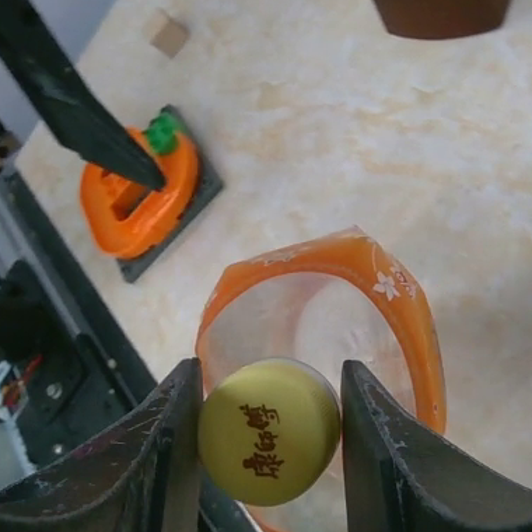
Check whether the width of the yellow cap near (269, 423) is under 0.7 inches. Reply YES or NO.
NO
